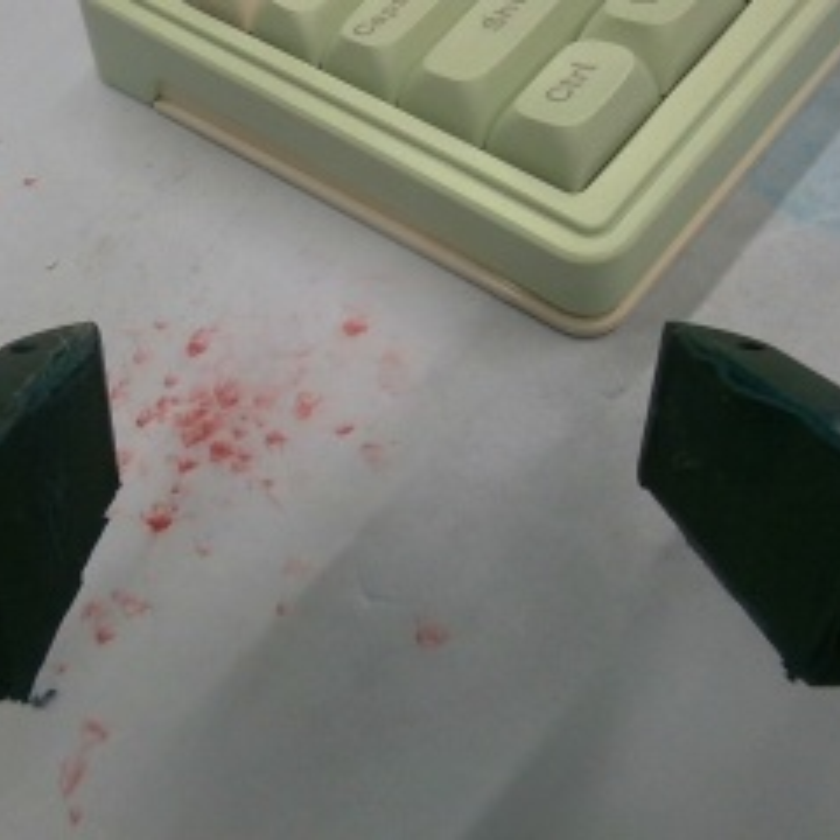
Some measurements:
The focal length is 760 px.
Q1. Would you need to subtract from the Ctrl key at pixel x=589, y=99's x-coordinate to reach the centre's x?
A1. yes

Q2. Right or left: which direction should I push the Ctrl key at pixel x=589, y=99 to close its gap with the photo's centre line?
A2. left

